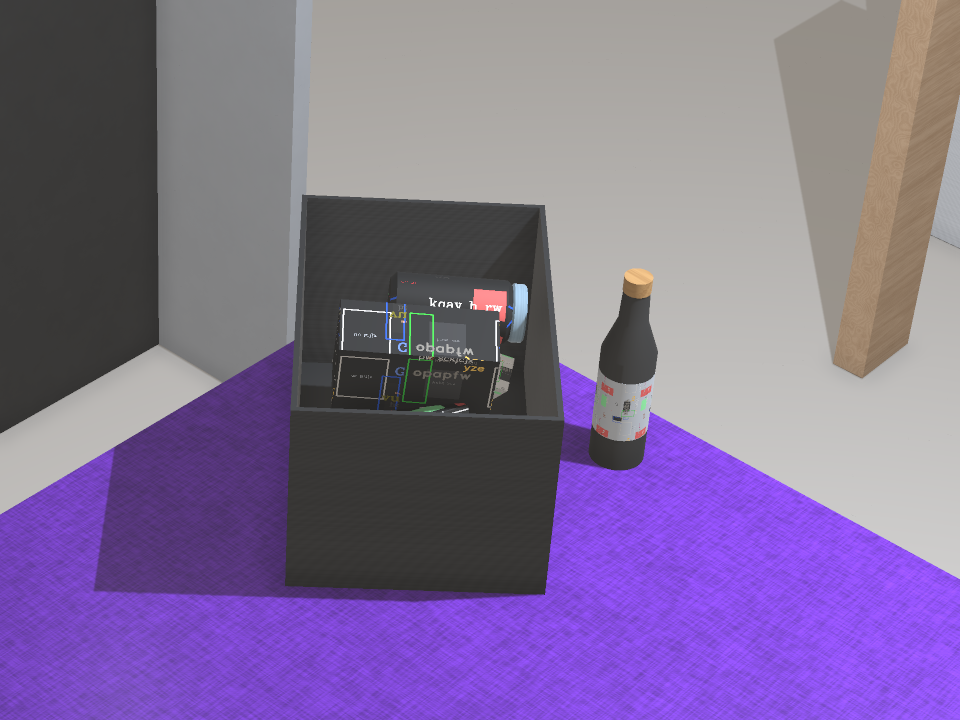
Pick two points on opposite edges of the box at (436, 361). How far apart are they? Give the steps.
Real span: about 16.3 cm
Edge pixels: (334, 353), (498, 366)
Span in the image = sqrt((498 - 334)^2 + (366 - 353)^2) = 165 px
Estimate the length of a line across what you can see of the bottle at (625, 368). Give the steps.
Real span: about 5.7 cm
Edge pixels: (599, 365), (654, 372)
Span in the image = sqrt((654 - 599)^2 + (372 - 365)^2) = 55 px
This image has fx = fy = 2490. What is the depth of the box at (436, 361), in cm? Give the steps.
Distance = focal length * real span / span in the image = 2490 * 16.3 / 165 = 246.0 cm
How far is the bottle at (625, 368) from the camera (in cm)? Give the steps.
Distance = focal length * real span / span in the image = 2490 * 5.7 / 55 = 258.1 cm
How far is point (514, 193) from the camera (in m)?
4.701
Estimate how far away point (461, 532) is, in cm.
244.7
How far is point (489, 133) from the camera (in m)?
4.873
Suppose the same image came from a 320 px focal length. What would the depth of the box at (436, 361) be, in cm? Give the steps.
Distance = focal length * real span / span in the image = 320 * 16.3 / 165 = 31.6 cm
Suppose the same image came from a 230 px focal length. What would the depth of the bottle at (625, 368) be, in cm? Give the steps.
Distance = focal length * real span / span in the image = 230 * 5.7 / 55 = 23.8 cm
